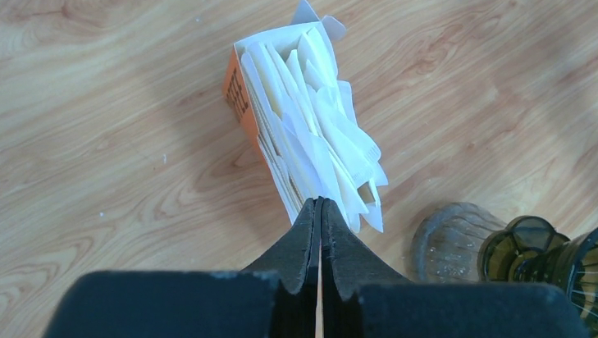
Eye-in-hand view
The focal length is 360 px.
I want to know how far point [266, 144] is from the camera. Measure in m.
About 0.205 m.

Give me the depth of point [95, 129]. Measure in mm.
It's 296 mm away.

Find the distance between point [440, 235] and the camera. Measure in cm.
Depth: 31.1 cm.

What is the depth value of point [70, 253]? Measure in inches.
It's roughly 11.3 in from the lens.

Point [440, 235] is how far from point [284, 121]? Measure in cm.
Looks like 20.0 cm.

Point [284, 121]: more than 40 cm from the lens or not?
No.

